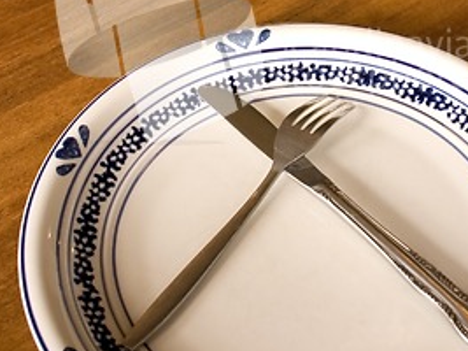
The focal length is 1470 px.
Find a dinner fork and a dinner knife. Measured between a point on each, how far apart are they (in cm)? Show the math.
Dinner fork: at (284, 157), depth ≈ 85.3 cm
Dinner knife: at (384, 241), depth ≈ 80.9 cm
Gap across the image ≈ 6.9 cm
Depth gap = 85.3 − 80.9 = 4.4 cm
Distance = √(gap across the image² + depth gap²) = √(6.9² + 4.4²) = 8.2 cm
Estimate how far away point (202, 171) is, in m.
0.854
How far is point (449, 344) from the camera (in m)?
0.775
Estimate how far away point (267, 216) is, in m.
0.831
